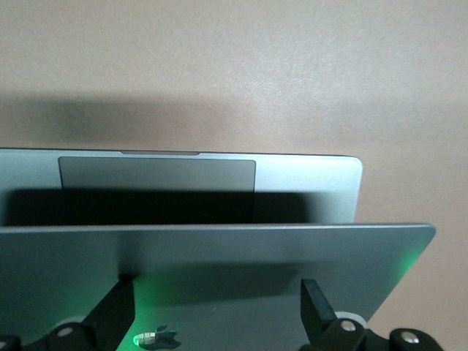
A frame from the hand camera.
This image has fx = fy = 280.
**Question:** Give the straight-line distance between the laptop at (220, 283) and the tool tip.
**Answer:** The laptop at (220, 283) is located 1.3 cm from the end effector's fingertips.

